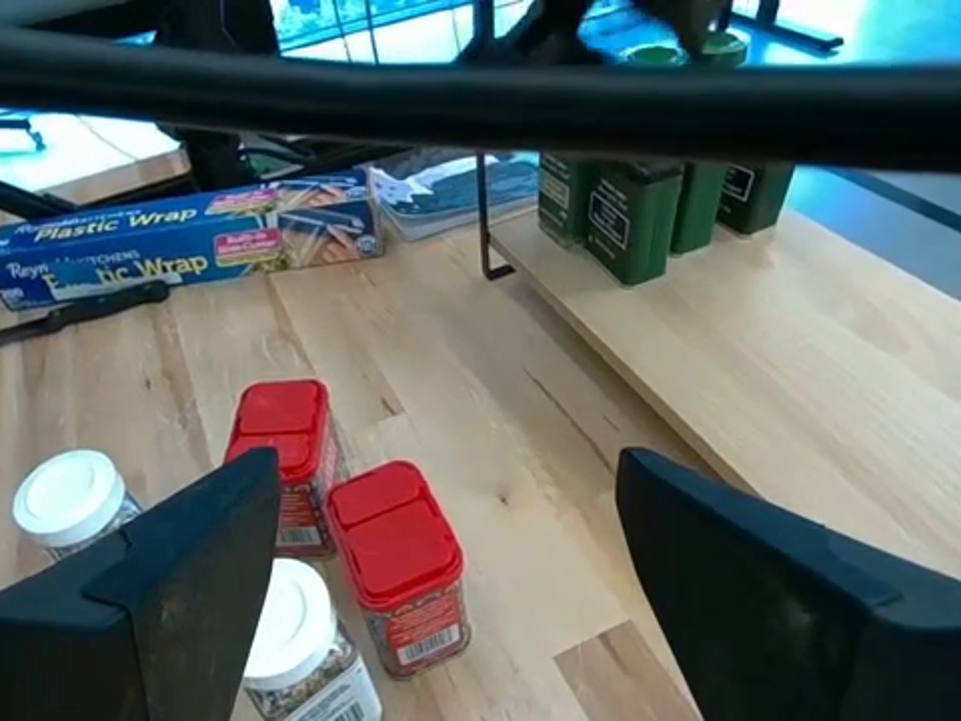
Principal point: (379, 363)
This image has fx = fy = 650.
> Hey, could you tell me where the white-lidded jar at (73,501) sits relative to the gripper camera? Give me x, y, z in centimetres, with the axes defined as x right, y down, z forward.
-13.8, 5.9, 28.0
